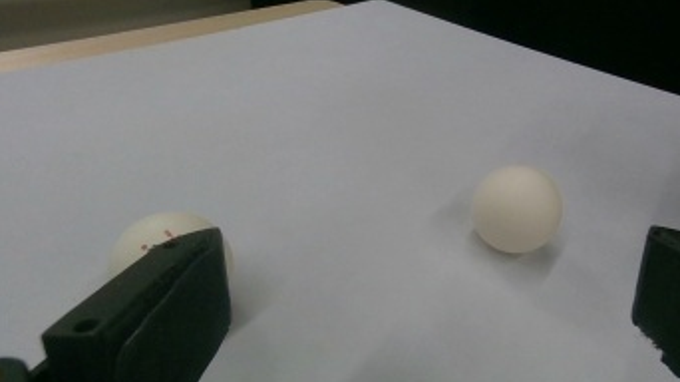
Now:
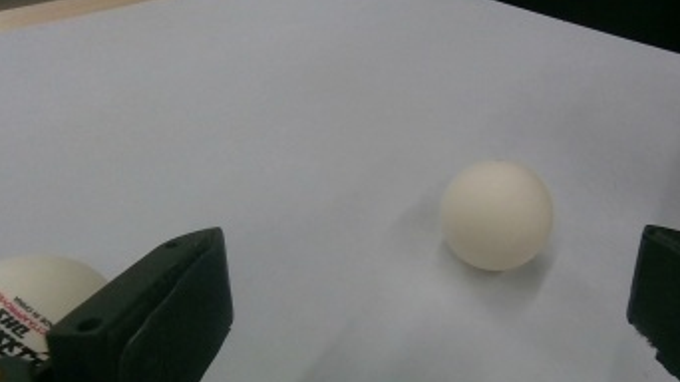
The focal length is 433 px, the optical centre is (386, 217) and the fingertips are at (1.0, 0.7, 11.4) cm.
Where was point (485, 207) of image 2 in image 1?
[509, 199]
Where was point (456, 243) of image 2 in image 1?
[484, 231]
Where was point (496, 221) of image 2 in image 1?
[518, 210]
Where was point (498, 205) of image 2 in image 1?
[519, 198]
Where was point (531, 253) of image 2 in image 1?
[545, 239]
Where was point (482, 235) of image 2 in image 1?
[506, 221]
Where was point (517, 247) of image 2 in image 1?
[536, 234]
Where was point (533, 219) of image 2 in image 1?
[547, 209]
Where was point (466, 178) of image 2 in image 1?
[494, 177]
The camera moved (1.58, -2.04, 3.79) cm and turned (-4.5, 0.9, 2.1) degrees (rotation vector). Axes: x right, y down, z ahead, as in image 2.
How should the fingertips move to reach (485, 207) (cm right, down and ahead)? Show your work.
In image 1: (509, 199)
Lens distortion: small
Without the rotation = (509, 199) rotated by (4.5, -0.9, -2.1) degrees = (501, 161)
Parallax in y = 161 − 207 = -46 px
Pixels from centre = 161 − 217 = -56 px
Depth = (focal length × move down − pixels from centre × move ahead) ÷ parallax = (433 × (-2.04) − (-56) × 3.79) ÷ (-46) = (-883.32 − (-212.24)) ÷ (-46) = -671.08 ÷ (-46) = 14.6 cm
Right of the camera = (x − centre x) × depth ÷ focal length = (485 − 386) × 14.6 ÷ 433 = 3.3 cm
Down from the camera = (y − centre y) × depth ÷ focal length = (207 − 217) × 14.6 ÷ 433 = -0.3 cm
From the fingertips = (right, down, depth) − fingertips = (3.3, -0.3, 14.6) − (1.0, 0.7, 11.4) = (2.3, -1.0, 3.2) cm
Between the fingers? no
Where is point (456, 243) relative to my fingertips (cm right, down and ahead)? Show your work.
In image 1: (484, 231)
Lens distortion: small
Without the rotation = (484, 231) rotated by (4.5, -0.9, -2.1) degrees = (477, 194)
Parallax in y = 194 − 243 = -49 px
Pixels from centre = 194 − 217 = -23 px
Depth = (focal length × move down − pixels from centre × move ahead) ÷ parallax = (433 × (-2.04) − (-23) × 3.79) ÷ (-49) = (-883.32 − (-87.17)) ÷ (-49) = -796.15 ÷ (-49) = 16.2 cm
Right of the camera = (x − centre x) × depth ÷ focal length = (456 − 386) × 16.2 ÷ 433 = 2.6 cm
Down from the camera = (y − centre y) × depth ÷ focal length = (243 − 217) × 16.2 ÷ 433 = 1.0 cm
From the fingertips = (right, down, depth) − fingertips = (2.6, 1.0, 16.2) − (1.0, 0.7, 11.4) = (1.6, 0.3, 4.8) cm
Between the fingers? no
